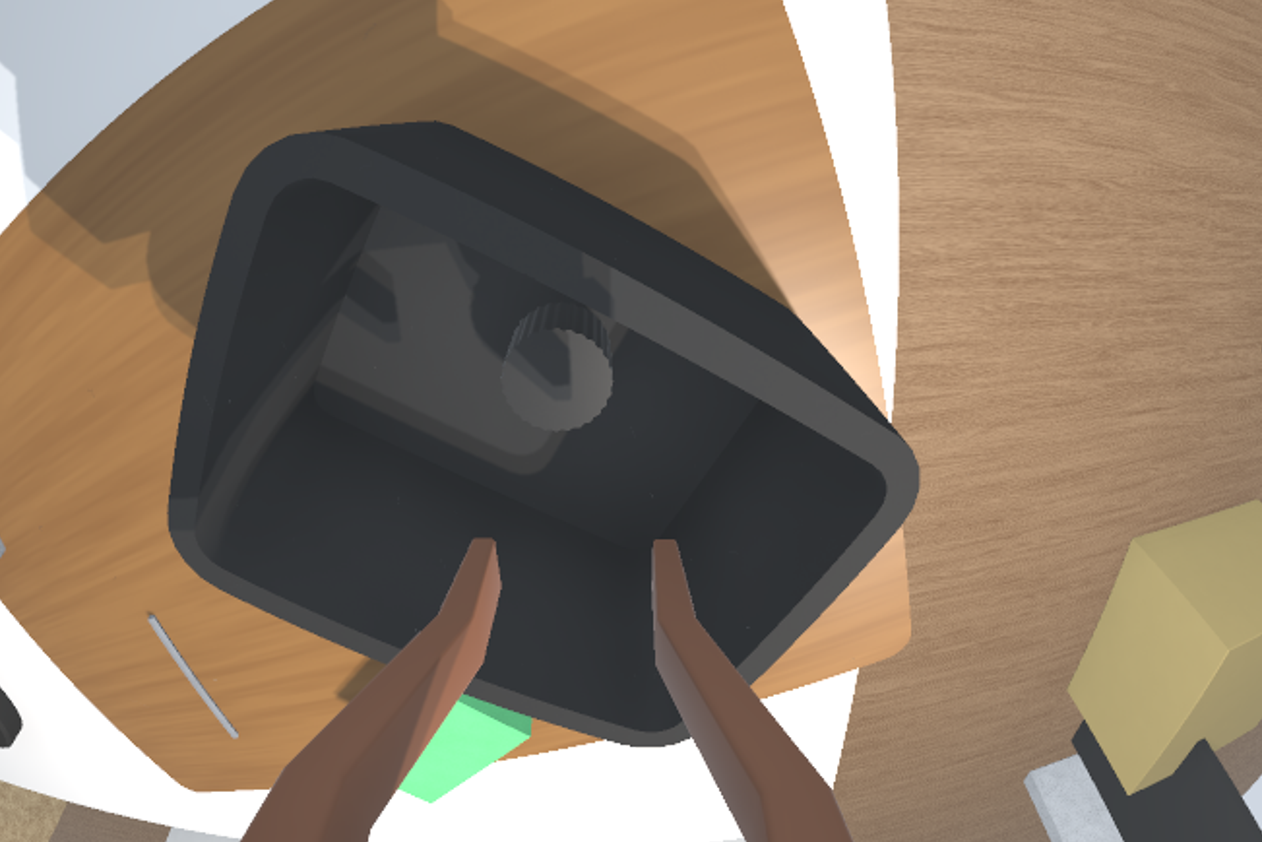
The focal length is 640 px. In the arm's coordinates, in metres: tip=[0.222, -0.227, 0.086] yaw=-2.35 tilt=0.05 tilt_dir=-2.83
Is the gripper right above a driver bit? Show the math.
Driver bit: at (190, 676)
Spot straight below the gripper: (580, 415)
Error right in the image ≈ -0.185 m
Error up in the image ≈ -0.124 m
Image right, in the arm's axes = (cos(yaw), sin(yaw)) = (cos(-2.35), sin(-2.35)) = (-0.703, -0.711)
Image up, in the arm's axes = (-sin(yaw), cos(yaw)) = (0.711, -0.703)
Move = error right · image right + error up · image up = -0.185 · (-0.703, -0.711) + (-0.124) · (0.711, -0.703) = (0.042, 0.219) m
Goal = tip + move = (0.222, -0.227) + (0.042, 0.219) = (0.264, -0.008) m
Distance to move = √(0.042² + 0.219²) = 0.223 m
Lined up (within 0.02 m)? 0.223 ≥ 0.02, so no
